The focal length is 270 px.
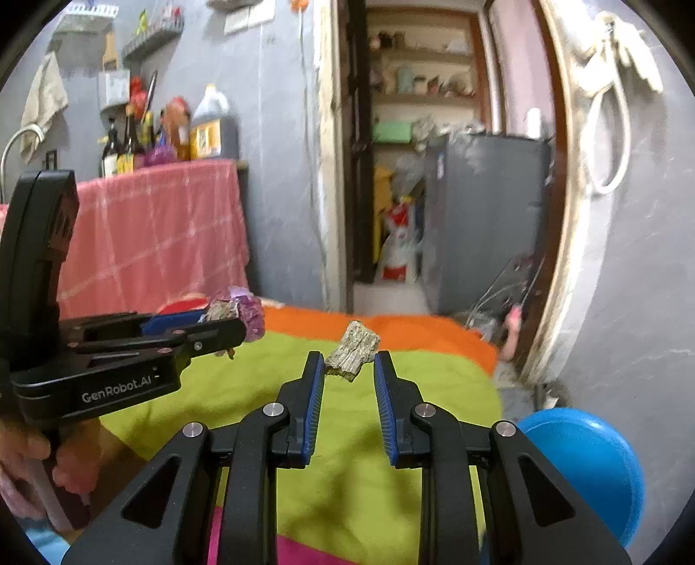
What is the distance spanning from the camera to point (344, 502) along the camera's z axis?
0.418 feet

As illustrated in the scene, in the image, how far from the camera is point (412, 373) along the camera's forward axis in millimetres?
238

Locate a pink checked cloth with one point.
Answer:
(152,235)

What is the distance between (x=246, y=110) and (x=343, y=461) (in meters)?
0.787

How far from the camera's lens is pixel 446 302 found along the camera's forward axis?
108.2 centimetres

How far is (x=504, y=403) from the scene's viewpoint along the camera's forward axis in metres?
0.736

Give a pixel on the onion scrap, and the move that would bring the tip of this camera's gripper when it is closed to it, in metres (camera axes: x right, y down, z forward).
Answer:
(250, 313), offset (-0.065, -0.021, 0.042)

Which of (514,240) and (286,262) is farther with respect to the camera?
(514,240)

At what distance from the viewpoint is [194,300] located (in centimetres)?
41.4

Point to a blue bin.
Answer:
(582, 470)

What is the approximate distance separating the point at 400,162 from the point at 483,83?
2.984 ft

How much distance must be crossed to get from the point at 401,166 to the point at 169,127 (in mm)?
1330

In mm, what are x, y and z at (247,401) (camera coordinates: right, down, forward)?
(-92, 104, 224)

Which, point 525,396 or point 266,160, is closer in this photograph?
point 266,160

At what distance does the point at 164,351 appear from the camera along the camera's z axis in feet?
0.308

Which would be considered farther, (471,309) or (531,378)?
(471,309)

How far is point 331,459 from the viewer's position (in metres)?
0.162

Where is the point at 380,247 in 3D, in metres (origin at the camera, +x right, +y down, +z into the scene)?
(0.220, -0.265, 1.646)

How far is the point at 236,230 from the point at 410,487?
64.5cm

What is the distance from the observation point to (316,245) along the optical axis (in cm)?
71.7
